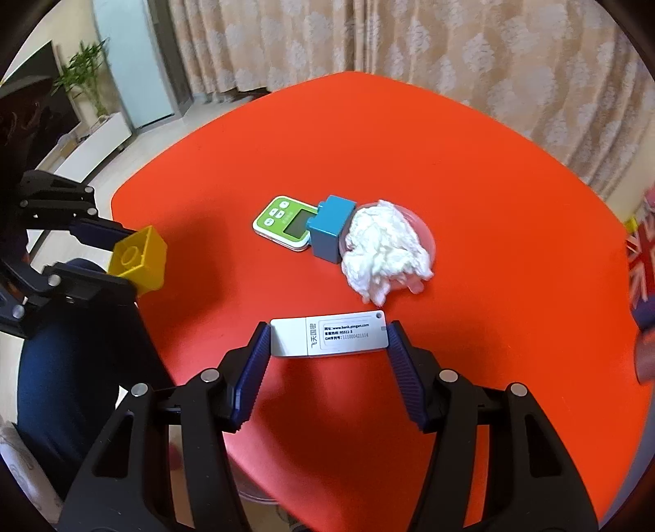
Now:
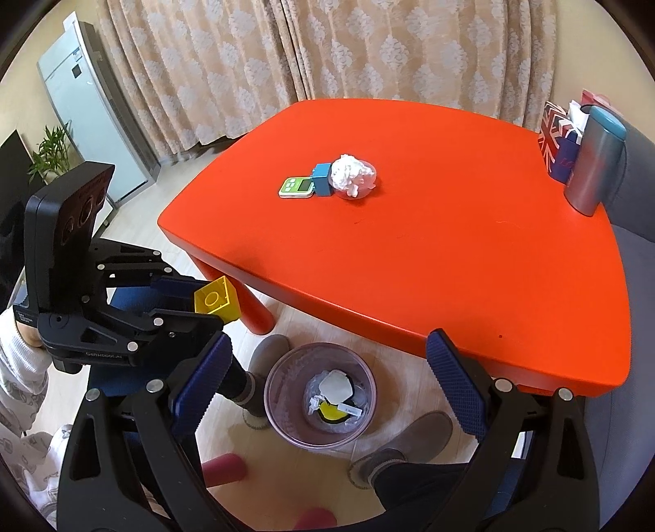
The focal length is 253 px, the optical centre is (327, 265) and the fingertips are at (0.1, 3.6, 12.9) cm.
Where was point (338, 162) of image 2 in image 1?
[369, 214]
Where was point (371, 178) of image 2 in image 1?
[421, 278]
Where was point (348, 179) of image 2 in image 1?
[376, 275]
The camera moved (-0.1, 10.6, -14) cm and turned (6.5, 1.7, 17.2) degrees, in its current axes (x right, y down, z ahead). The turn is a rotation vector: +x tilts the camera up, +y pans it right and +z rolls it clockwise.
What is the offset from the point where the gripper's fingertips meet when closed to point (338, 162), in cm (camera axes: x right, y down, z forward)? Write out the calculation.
In image 1: (369, 214)
Lens distortion: too large to triangulate
Estimated depth ~ 28.3 cm
Right of the camera ~ 1.3 cm
Down from the camera ~ -12.3 cm
Offset = (right, down, depth) - fingertips = (1.3, -12.3, 28.3) - (0.1, 3.6, 12.9) = (1.2, -15.9, 15.4) cm
Between the fingers? no
